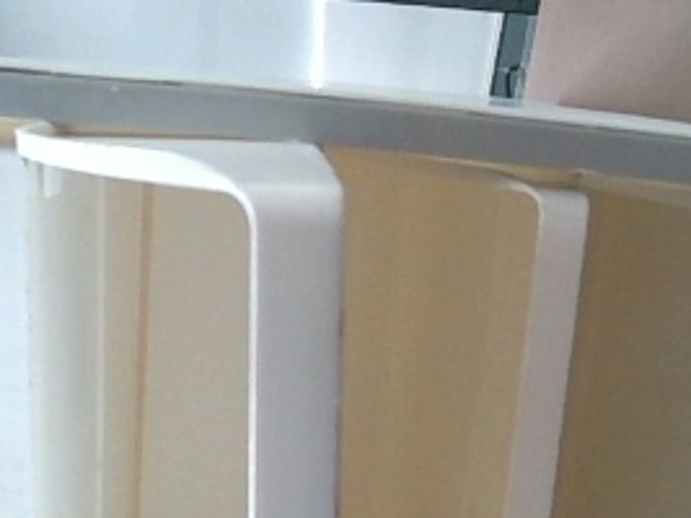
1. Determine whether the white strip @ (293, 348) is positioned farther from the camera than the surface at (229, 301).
No.
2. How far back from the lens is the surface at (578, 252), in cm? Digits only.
23.0
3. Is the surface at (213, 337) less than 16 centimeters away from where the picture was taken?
No.
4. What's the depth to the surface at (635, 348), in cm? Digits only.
28.3
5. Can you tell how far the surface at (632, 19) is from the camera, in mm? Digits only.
475
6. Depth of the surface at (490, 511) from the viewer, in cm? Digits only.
25.8
